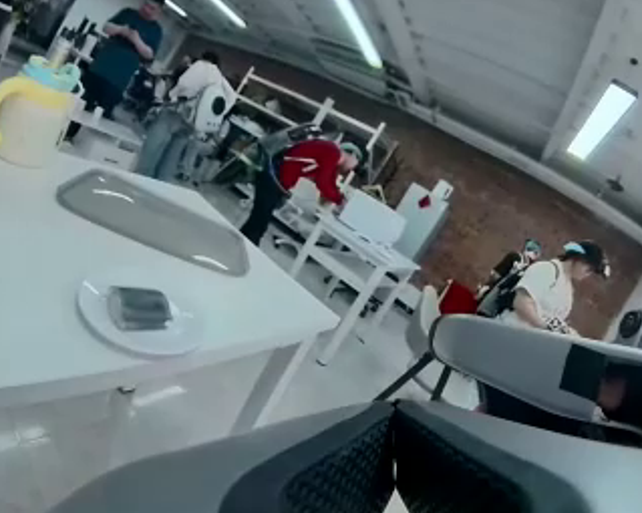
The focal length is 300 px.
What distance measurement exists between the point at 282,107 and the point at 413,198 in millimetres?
2811

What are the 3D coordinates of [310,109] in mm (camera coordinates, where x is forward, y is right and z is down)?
(4531, -223, -2291)

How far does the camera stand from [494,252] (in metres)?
3.443

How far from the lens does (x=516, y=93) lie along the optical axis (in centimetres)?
248.2

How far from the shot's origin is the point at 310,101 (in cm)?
429.6

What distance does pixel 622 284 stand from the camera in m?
2.568

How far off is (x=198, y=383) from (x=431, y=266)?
3259 millimetres

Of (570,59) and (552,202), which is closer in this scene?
(570,59)

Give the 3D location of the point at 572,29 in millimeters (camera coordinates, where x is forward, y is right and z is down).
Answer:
(1342, 1678, -1648)

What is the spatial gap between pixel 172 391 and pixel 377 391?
1221mm

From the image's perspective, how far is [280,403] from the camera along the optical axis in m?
1.392

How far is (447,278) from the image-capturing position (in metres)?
3.713

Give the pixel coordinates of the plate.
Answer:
(97, 320)

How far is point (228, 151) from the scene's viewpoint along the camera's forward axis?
4368mm

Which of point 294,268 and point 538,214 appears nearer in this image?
point 294,268

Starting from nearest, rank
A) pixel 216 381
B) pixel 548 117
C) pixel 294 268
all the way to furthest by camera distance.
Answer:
pixel 216 381
pixel 294 268
pixel 548 117

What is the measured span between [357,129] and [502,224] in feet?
7.805

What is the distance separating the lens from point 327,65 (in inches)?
172.65
